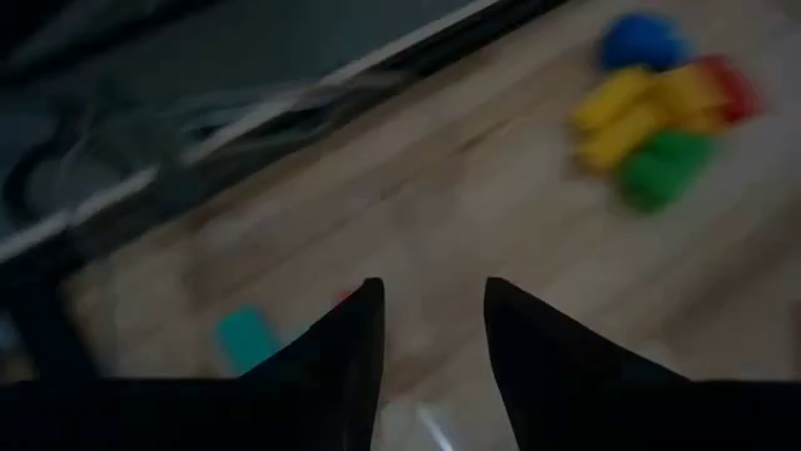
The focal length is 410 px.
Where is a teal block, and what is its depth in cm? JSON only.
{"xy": [245, 337], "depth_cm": 24.1}
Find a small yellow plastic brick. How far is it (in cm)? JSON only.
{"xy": [630, 82], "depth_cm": 31.9}
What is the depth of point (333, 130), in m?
0.301
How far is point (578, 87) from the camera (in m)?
0.334
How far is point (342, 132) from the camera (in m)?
0.302
